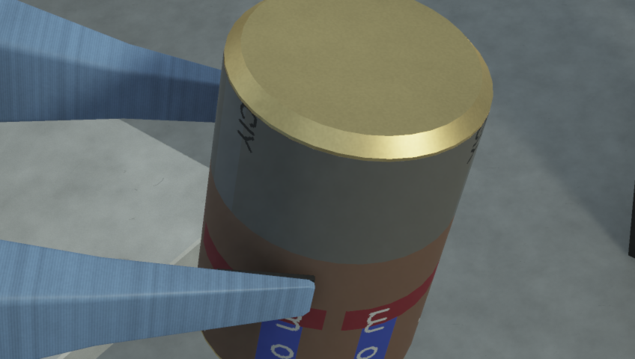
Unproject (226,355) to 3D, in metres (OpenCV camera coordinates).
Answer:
(-0.028, 0.055, 0.353)

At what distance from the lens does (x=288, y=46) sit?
303 millimetres

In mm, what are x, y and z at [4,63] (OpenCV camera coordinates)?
(-97, -36, 351)

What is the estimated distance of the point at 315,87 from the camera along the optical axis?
29.2 centimetres

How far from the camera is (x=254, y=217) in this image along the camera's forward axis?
308 mm

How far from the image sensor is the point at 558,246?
6.291ft

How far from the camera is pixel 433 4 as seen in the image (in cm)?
247.6

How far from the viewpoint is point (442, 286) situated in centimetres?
188.4

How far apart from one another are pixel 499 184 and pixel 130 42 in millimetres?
935

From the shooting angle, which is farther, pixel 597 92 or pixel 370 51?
pixel 597 92

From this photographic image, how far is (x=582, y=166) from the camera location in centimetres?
205.1

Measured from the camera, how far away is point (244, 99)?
0.29 metres

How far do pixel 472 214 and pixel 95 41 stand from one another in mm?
1676

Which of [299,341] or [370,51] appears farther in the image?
[299,341]

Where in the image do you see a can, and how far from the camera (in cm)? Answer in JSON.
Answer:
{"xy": [341, 167], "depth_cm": 28.4}

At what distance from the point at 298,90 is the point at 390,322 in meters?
0.08

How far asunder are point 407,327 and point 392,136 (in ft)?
0.28
